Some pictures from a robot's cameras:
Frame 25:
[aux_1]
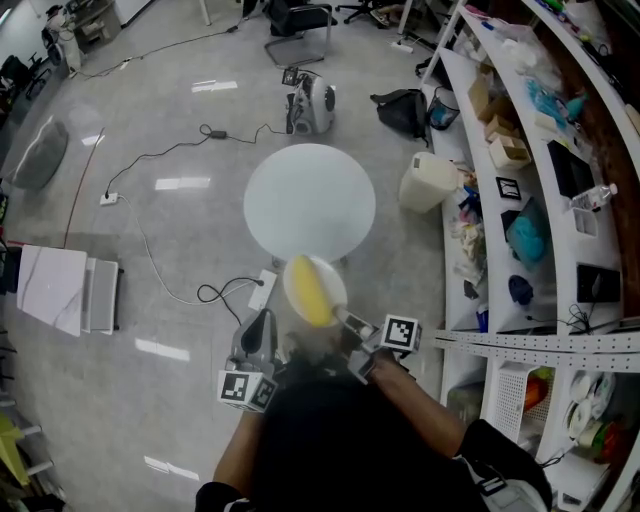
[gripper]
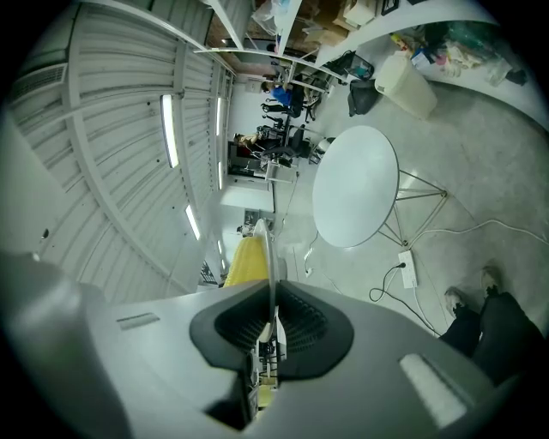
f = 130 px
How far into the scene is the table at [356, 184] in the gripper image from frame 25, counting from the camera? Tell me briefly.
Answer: Close to 40 centimetres.
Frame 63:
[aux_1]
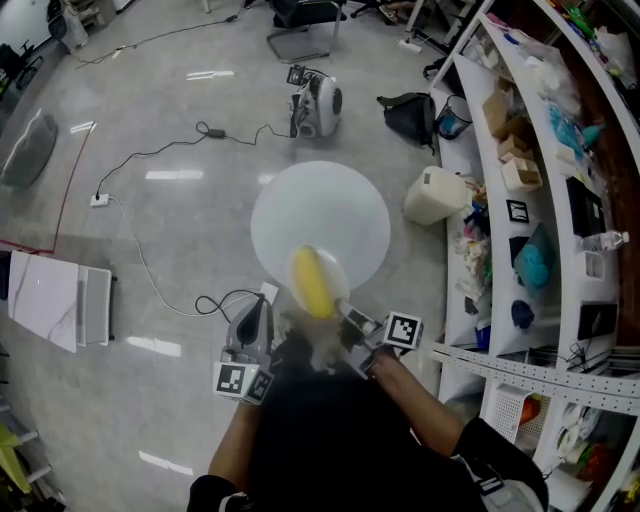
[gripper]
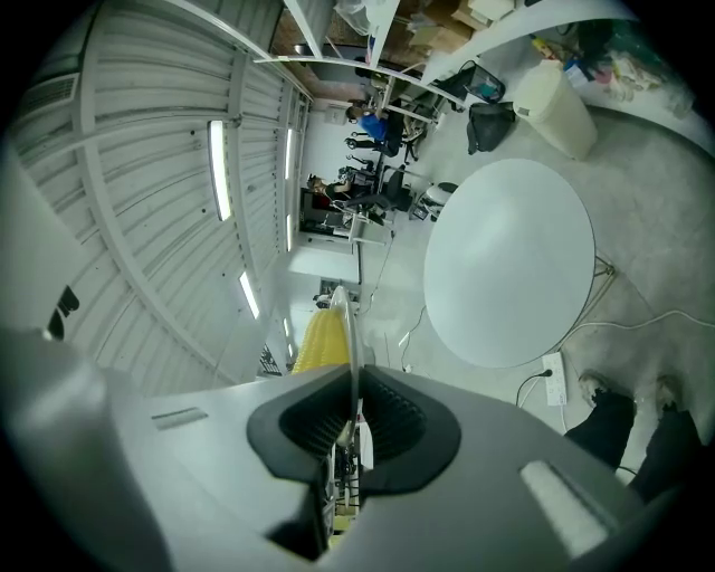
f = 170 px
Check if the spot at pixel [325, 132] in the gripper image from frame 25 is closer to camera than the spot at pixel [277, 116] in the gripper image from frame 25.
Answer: yes
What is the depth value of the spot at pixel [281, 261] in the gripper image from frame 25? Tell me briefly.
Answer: About 297 centimetres.
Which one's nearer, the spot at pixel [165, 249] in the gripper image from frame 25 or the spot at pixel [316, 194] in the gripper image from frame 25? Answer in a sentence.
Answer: The nearer one is the spot at pixel [316, 194] in the gripper image from frame 25.
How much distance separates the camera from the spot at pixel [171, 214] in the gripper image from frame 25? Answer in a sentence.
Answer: The depth is 237 centimetres.
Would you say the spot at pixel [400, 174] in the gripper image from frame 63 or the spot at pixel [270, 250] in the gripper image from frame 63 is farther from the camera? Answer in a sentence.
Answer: That's the spot at pixel [270, 250] in the gripper image from frame 63.
